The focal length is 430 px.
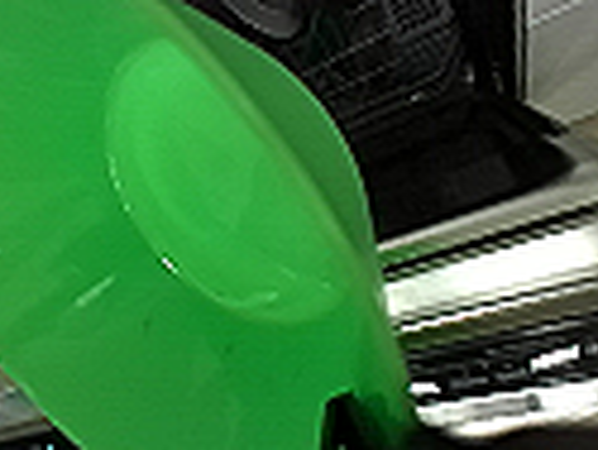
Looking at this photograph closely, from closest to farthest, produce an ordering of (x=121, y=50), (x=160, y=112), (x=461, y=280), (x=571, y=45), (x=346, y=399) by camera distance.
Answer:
(x=346, y=399) < (x=121, y=50) < (x=160, y=112) < (x=461, y=280) < (x=571, y=45)

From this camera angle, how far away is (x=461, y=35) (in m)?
0.61

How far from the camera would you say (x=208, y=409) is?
0.17 m

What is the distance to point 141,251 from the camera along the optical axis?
194 millimetres

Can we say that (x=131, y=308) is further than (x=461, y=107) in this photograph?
No

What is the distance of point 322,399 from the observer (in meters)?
0.15

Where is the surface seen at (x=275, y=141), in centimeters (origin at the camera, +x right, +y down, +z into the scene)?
(-0.5, -1.6, 8.4)

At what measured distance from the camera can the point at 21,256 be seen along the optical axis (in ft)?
0.55

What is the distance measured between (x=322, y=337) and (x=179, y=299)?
72 millimetres

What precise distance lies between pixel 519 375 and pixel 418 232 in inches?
3.45

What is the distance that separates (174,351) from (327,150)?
0.12 meters

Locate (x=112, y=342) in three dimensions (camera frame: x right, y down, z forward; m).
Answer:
(-0.077, 0.048, 0.178)

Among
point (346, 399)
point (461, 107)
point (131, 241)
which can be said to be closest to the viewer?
point (346, 399)

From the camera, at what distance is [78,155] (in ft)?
0.57

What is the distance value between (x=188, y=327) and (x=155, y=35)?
117 mm

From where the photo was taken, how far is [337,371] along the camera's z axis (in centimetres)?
14.6

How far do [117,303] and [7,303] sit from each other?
0.130 ft

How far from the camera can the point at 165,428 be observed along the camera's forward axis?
173 mm

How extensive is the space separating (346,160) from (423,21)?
58.2 centimetres

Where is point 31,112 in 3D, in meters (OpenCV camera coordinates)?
(-0.094, -0.040, 0.152)

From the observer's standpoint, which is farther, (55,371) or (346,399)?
(55,371)

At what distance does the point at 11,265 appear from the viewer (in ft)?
0.55
